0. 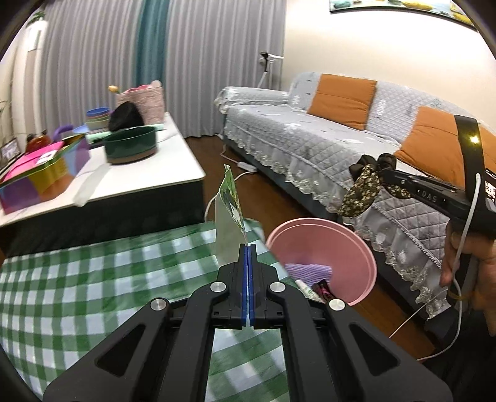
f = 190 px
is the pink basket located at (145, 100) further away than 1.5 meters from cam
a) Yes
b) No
b
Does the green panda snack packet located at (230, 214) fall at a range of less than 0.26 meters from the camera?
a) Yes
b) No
a
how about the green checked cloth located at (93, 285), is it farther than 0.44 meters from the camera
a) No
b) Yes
a
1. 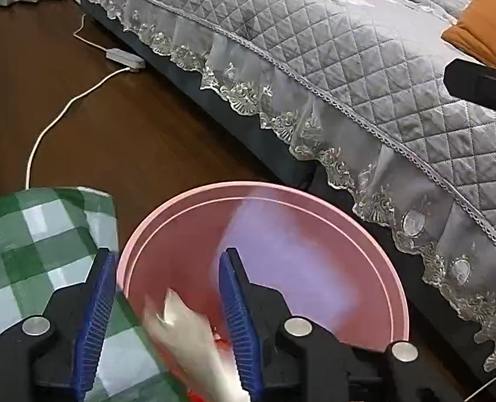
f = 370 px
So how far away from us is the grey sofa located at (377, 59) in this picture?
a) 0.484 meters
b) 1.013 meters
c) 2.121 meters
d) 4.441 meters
a
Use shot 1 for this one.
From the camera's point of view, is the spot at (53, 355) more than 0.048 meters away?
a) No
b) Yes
b
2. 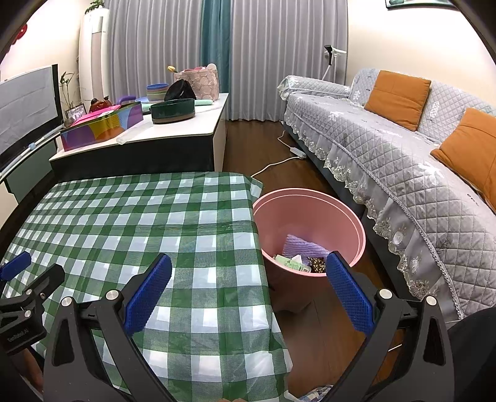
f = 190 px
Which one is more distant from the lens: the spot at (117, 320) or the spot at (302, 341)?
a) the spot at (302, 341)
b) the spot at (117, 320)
a
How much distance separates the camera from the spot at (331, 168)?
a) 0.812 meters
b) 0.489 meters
a
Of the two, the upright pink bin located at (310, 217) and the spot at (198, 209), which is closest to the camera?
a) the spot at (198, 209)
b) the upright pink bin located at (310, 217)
a
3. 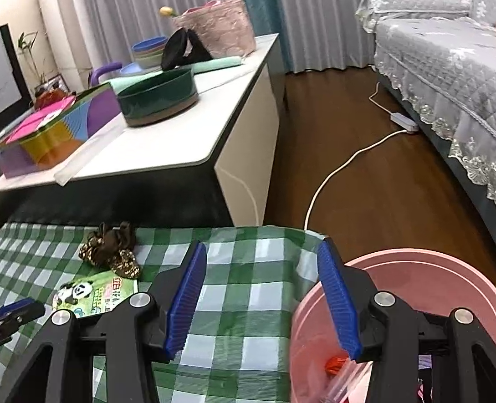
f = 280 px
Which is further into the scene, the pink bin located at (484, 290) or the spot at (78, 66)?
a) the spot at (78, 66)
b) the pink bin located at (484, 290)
a
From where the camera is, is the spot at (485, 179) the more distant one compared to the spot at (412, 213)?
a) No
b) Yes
a
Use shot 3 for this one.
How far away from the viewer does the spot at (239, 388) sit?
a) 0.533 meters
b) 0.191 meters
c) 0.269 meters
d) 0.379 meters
b
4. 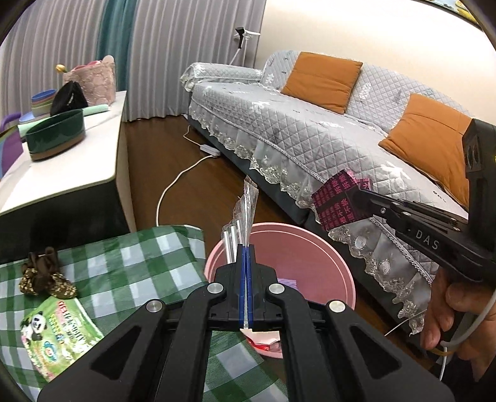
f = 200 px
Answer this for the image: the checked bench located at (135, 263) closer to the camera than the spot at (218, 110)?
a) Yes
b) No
a
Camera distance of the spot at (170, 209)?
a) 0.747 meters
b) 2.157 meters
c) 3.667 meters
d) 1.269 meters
a
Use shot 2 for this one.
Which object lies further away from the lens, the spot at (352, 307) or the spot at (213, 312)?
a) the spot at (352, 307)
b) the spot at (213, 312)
b
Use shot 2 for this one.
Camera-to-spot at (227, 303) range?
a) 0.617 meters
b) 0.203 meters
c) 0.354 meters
b
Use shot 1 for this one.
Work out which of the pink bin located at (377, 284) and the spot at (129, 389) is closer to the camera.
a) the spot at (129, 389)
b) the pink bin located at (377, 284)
a
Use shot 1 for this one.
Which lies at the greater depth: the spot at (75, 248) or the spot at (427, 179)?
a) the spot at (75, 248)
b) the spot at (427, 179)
b
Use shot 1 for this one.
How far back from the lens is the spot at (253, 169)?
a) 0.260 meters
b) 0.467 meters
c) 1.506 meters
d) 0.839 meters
d
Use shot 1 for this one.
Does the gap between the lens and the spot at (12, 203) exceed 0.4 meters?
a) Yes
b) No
b
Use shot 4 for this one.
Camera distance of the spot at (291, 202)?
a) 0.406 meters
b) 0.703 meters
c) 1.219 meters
b
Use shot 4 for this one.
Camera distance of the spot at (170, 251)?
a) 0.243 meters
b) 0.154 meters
a
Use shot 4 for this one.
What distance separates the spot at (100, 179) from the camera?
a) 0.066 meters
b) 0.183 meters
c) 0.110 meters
b
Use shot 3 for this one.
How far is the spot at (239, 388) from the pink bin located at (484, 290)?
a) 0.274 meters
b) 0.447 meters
a
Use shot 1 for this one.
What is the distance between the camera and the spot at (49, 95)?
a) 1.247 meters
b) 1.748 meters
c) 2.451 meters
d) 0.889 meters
d
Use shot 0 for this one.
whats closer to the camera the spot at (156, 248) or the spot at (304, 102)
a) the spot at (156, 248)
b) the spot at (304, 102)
a
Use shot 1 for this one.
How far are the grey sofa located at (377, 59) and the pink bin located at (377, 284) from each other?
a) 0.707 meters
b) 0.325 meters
b
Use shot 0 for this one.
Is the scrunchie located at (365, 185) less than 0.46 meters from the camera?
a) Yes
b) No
a
